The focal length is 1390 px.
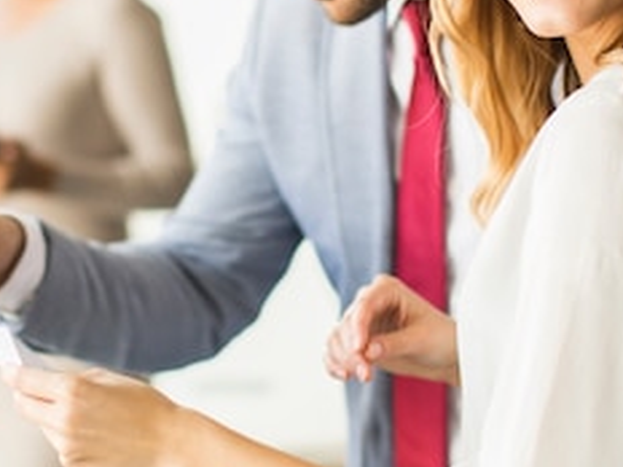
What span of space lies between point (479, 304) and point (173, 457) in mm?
251

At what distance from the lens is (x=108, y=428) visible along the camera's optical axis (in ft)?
3.40

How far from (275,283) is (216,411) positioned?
1.36 feet

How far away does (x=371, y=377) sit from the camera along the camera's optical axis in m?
1.39

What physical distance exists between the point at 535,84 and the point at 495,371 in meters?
0.25

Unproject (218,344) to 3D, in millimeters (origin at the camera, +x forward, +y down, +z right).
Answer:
(1541, 122, -102)

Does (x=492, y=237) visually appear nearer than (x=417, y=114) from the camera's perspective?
Yes

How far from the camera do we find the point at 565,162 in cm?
92

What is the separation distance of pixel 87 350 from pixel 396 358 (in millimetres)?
358

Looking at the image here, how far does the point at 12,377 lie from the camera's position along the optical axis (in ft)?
3.50

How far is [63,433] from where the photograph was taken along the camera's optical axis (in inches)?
40.9

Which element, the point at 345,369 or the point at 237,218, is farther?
the point at 237,218

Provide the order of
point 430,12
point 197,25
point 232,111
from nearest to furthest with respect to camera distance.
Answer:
point 430,12, point 232,111, point 197,25

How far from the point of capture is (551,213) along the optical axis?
0.92 metres

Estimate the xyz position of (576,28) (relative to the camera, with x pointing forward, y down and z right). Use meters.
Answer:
(1.02, -0.15, 0.19)

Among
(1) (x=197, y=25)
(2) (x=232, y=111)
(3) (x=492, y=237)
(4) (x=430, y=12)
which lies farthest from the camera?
(1) (x=197, y=25)

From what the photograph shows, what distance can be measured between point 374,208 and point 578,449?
493 mm

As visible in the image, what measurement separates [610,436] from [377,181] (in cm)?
49

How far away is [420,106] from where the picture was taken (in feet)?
4.38

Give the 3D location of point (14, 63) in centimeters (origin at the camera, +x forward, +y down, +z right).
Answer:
(218, -27, -47)

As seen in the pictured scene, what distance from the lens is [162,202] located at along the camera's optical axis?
200cm

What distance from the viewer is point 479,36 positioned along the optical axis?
3.68ft

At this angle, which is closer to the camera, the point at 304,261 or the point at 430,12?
the point at 430,12
